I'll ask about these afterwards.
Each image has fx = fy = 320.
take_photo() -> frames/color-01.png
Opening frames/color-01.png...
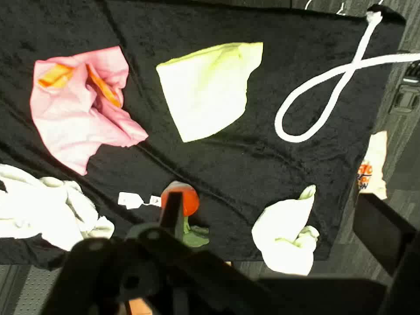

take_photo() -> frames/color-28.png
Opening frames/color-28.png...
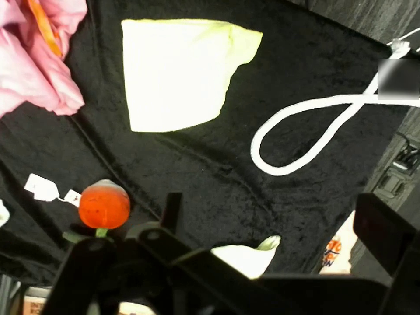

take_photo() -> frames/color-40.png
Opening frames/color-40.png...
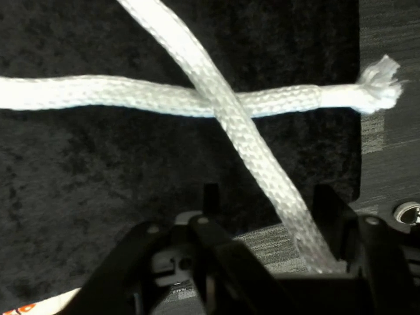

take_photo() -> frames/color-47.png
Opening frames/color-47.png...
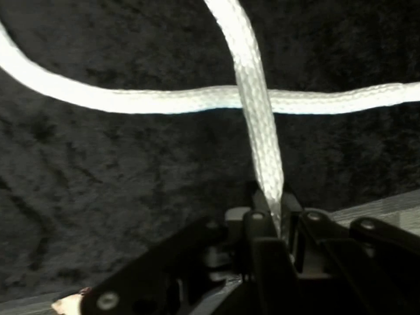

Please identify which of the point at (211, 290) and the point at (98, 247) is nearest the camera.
The point at (211, 290).
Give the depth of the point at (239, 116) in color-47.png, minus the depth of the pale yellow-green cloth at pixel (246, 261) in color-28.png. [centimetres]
-38.4 centimeters.
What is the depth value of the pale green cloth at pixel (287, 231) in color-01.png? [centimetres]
78.1 centimeters.
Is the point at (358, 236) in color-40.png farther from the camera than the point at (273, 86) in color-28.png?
No.
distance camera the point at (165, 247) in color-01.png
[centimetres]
10.8 centimeters.
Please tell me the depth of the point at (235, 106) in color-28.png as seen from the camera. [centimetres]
51.0 centimeters.
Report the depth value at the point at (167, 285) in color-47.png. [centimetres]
9.4 centimeters.
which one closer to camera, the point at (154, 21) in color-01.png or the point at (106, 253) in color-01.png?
The point at (106, 253) in color-01.png.
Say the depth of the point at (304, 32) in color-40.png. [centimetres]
16.5 centimeters.
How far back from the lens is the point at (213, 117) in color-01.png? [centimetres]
62.6 centimeters.
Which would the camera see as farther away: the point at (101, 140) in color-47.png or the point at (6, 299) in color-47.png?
The point at (6, 299) in color-47.png.
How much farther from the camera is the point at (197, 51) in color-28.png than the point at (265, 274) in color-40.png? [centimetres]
36.3 centimeters.
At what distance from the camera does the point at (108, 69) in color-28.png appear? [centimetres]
47.8 centimeters.
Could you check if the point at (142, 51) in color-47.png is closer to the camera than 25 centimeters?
Yes.
